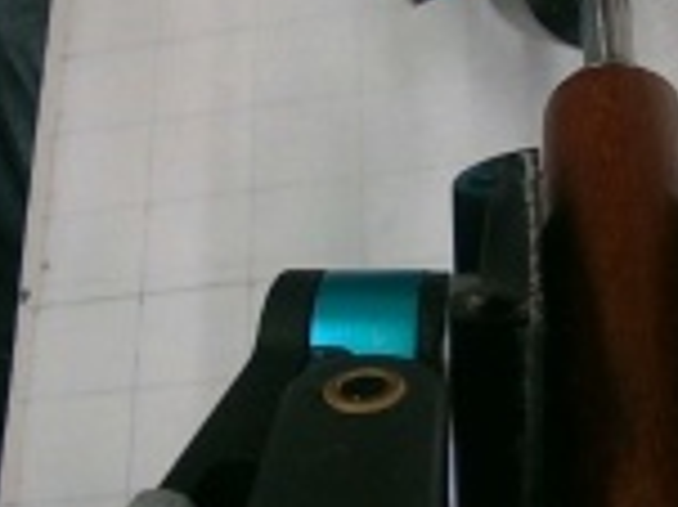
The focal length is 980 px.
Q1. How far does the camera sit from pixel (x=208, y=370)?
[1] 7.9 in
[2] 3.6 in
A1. 1

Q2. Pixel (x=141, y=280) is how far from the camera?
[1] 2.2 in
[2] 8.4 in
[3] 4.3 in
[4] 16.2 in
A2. 2

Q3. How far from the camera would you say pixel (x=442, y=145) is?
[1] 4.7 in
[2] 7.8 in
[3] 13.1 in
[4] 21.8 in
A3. 2

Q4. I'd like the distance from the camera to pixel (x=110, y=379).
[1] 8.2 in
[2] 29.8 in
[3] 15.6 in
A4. 1

